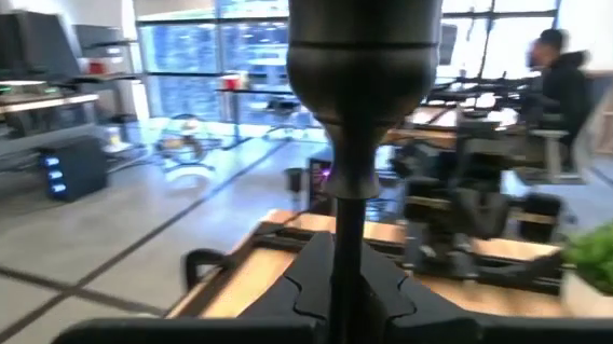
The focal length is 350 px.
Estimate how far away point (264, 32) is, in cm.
532.8
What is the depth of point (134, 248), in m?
2.82
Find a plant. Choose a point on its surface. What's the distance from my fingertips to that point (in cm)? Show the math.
Where the fingertips would meet: pixel (336, 250), depth ≈ 11.0 cm
Plant: pixel (607, 253), depth ≈ 54.2 cm
Forward = object depth - fingertip depth = 54.2 - 11.0 = 43.2 cm
Right of the fingertips ≈ 46.6 cm
Down from the fingertips ≈ 8.2 cm
Total distance = √(forward² + right² + down²) = √(43.2² + 46.6² + 8.2²) = 64.1 cm
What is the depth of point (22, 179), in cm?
438.6
